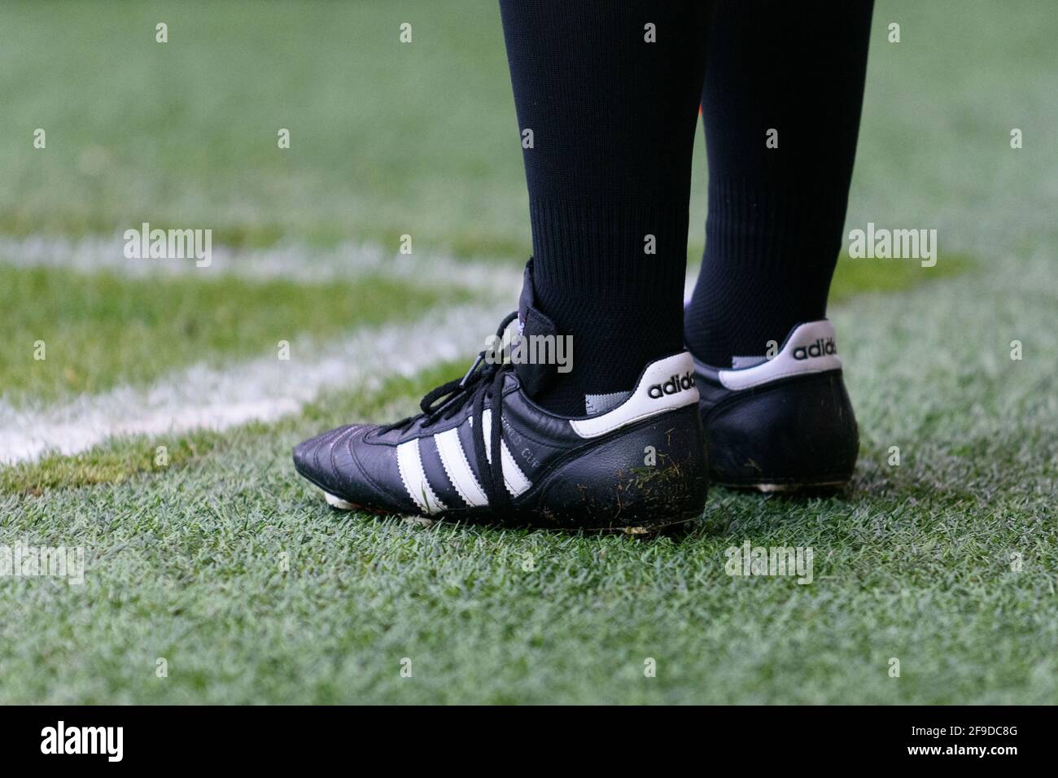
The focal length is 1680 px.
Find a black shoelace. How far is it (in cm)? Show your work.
Pixel: (474, 394)
Edge pixels: (489, 506), (504, 320)
Apparent size = √((504 - 489)² + (506 - 320)²) = 187 px
Physical size ≈ 12.9 cm
Depth = focal length × physical size / apparent size = 1680 × 12.9 / 187 = 115.9 cm
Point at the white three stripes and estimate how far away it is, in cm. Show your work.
Pixel: (454, 470)
Edge pixels: (397, 467), (531, 482)
Apparent size = √((531 - 397)² + (482 - 467)²) = 135 px
Physical size ≈ 9.2 cm
Depth = focal length × physical size / apparent size = 1680 × 9.2 / 135 = 114.5 cm
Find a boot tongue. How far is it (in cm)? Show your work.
Pixel: (533, 342)
Edge pixels: (529, 260), (538, 395)
Apparent size = √((538 - 529)² + (395 - 260)²) = 135 px
Physical size ≈ 9.0 cm
Depth = focal length × physical size / apparent size = 1680 × 9.0 / 135 = 112.0 cm
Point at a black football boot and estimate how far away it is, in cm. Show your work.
Pixel: (532, 447)
Edge pixels: (295, 460), (701, 440)
Apparent size = √((701 - 295)² + (460 - 440)²) = 406 px
Physical size ≈ 27.2 cm
Depth = focal length × physical size / apparent size = 1680 × 27.2 / 406 = 112.6 cm
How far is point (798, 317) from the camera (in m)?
1.252
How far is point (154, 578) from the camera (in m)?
1.053
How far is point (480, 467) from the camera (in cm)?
113.0
